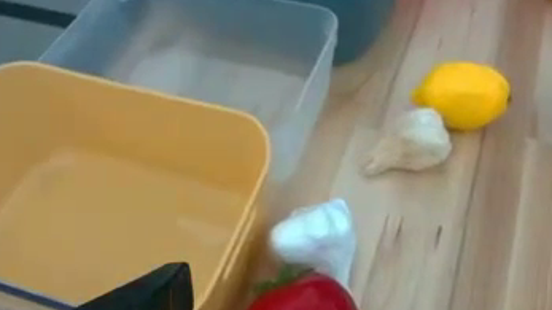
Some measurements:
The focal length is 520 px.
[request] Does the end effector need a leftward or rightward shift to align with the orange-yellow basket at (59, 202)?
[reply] Left
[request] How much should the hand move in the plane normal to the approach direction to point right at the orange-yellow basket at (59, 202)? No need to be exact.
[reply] Left: 0.20 metres; down: 0.07 metres
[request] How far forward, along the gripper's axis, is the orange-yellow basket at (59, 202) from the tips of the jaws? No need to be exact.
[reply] 0.24 metres
